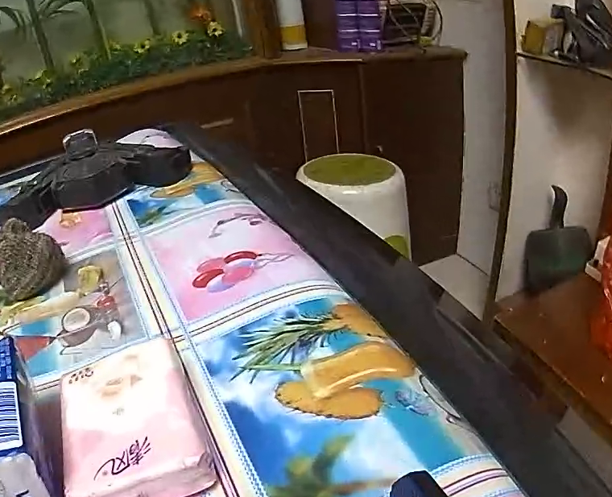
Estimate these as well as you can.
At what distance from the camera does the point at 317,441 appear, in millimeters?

185 mm.

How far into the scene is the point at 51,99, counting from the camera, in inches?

About 45.1 in.

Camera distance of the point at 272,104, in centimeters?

Roughly 137.5 cm from the viewpoint.

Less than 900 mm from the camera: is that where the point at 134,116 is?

no

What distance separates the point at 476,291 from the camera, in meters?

The point at 476,291 sits about 1.586 m away.

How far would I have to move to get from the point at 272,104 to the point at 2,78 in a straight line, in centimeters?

Straight line: 74.5 cm.

